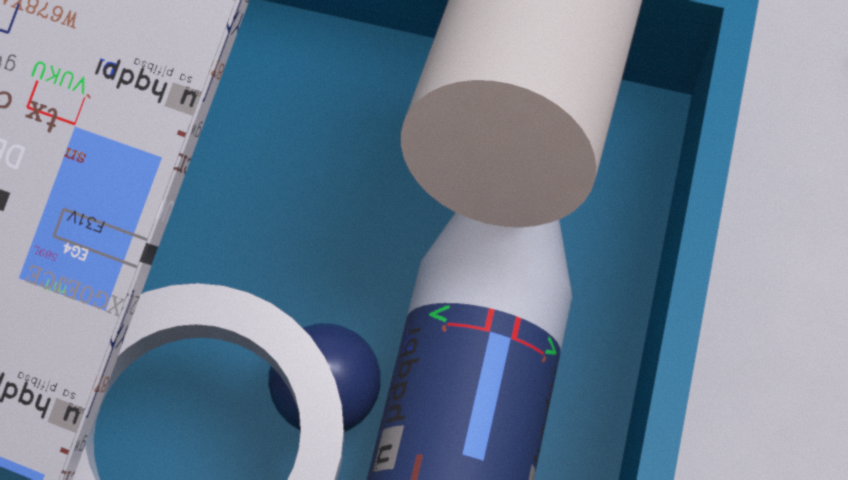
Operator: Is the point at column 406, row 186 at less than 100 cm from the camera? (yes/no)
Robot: Yes.
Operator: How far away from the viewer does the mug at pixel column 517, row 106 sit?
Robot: Around 60.9 cm.
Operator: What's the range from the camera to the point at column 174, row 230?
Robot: It's roughly 75.3 cm from the lens.
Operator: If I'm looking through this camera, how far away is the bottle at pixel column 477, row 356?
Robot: 67.3 cm from the camera.
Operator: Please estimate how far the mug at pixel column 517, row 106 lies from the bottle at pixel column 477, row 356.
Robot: roughly 10.8 cm
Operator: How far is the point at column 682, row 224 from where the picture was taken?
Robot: 69.2 cm or so.
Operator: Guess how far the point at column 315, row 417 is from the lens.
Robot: Approximately 65.9 cm.
